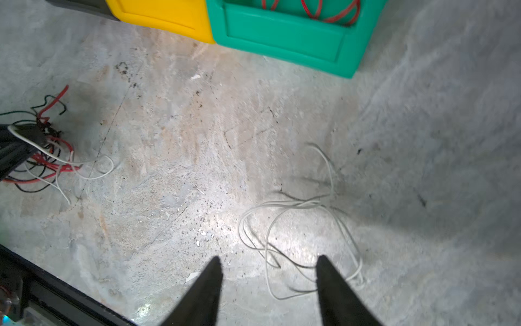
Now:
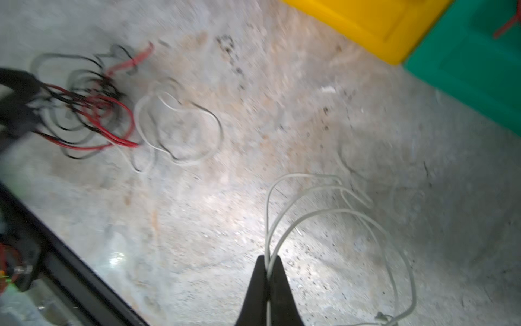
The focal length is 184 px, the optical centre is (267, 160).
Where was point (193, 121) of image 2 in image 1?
[113, 134]
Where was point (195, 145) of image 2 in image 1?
[118, 152]
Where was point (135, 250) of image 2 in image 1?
[94, 254]
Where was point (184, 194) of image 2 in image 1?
[119, 193]
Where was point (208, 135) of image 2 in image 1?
[125, 141]
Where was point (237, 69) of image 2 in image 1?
[133, 84]
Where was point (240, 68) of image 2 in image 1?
[135, 82]
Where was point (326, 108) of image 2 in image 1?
[197, 91]
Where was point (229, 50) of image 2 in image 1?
[125, 72]
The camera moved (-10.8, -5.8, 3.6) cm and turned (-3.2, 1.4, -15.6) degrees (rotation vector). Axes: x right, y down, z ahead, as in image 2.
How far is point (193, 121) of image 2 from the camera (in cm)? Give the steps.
In image 1: (113, 134)
Lens distortion: small
Corrected for the turn = (113, 134) rotated by (3.2, -1.4, 15.6) degrees = (117, 80)
Disparity in x = 117 − 193 = -76 px
Pixels from centre = 117 − 267 = -150 px
Depth = (focal length × move right − pixels from centre × move ahead) / disparity = (184 × (-10.8) − (-150) × 3.6) / (-76) = (-1987.2 − (-540)) / (-76) = -1447.2 / (-76) = 19.0 cm
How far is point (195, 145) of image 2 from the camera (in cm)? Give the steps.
In image 1: (118, 152)
Lens distortion: small
Corrected for the turn = (118, 152) rotated by (3.2, -1.4, 15.6) degrees = (118, 100)
Disparity in x = 118 − 195 = -77 px
Pixels from centre = 118 − 267 = -149 px
Depth = (focal length × move right − pixels from centre × move ahead) / disparity = (184 × (-10.8) − (-149) × 3.6) / (-77) = (-1987.2 − (-536.4)) / (-77) = -1450.8 / (-77) = 18.8 cm
